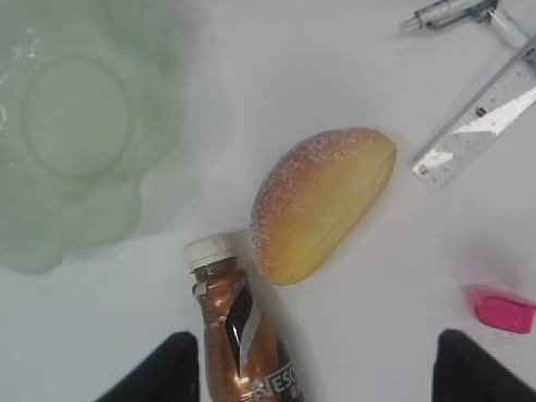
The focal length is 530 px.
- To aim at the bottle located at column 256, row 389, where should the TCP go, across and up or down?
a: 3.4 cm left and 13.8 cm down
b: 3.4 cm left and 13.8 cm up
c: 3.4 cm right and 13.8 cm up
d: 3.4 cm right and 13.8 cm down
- a: 3.4 cm left and 13.8 cm down
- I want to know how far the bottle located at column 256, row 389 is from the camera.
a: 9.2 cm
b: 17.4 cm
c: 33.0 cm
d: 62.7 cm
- c: 33.0 cm
